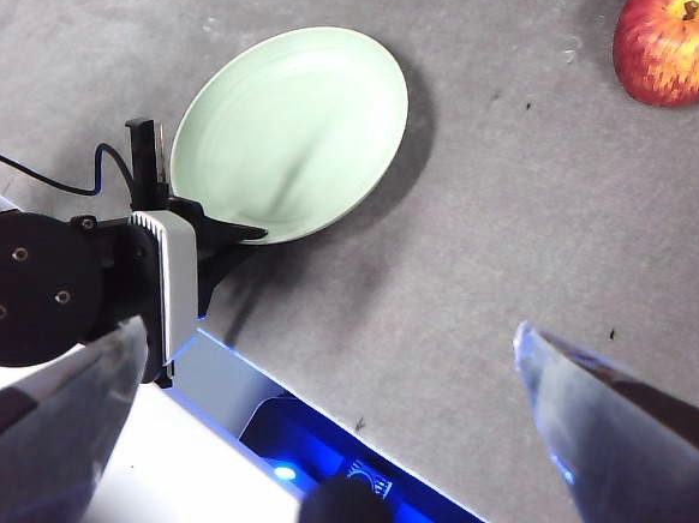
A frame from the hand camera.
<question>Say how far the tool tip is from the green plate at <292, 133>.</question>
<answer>336 millimetres.</answer>
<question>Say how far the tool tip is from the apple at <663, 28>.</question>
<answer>286 millimetres.</answer>
